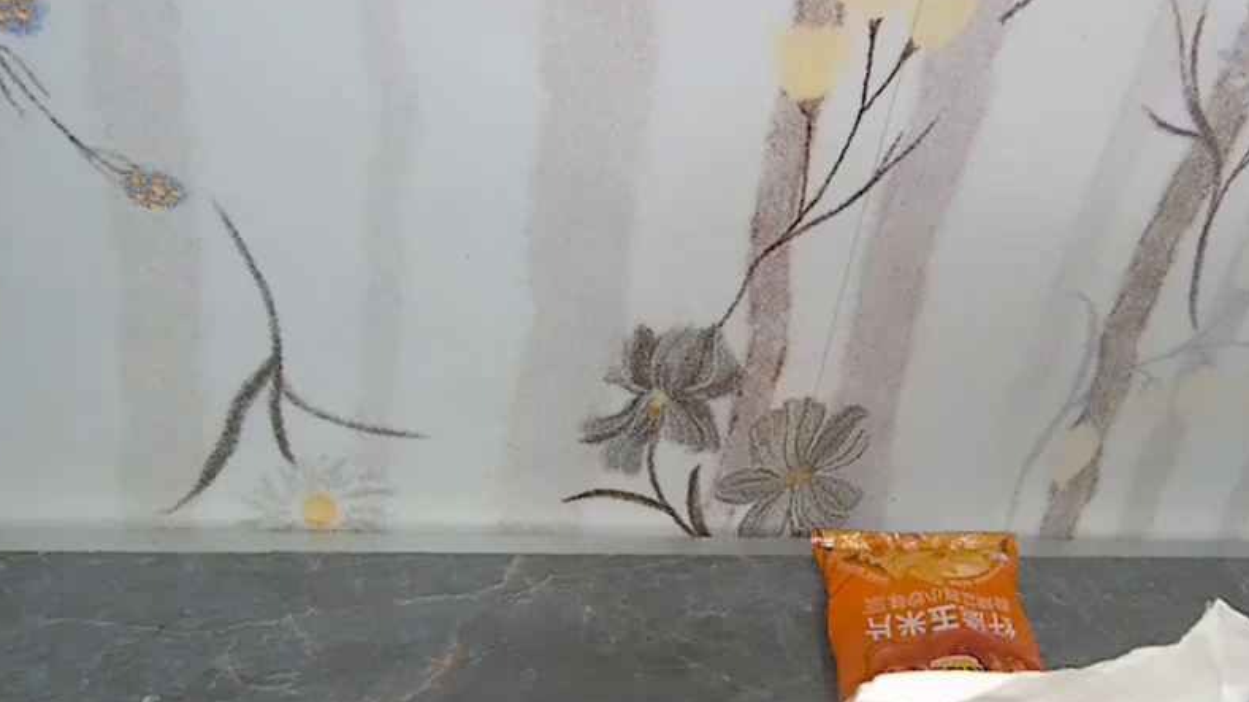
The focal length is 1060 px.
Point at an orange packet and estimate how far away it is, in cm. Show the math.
Location: (920, 587)
Opposite edges: (828, 617), (1016, 588)
Span in pixels = √((1016 − 828)² + (617 − 588)²) = 190 px
Real span ≈ 11.5 cm
Distance = focal length × real span / span in pixels = 1060 × 11.5 / 190 = 64.2 cm
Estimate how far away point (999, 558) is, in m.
0.653
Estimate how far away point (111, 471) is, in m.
0.557
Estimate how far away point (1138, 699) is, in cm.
27.0
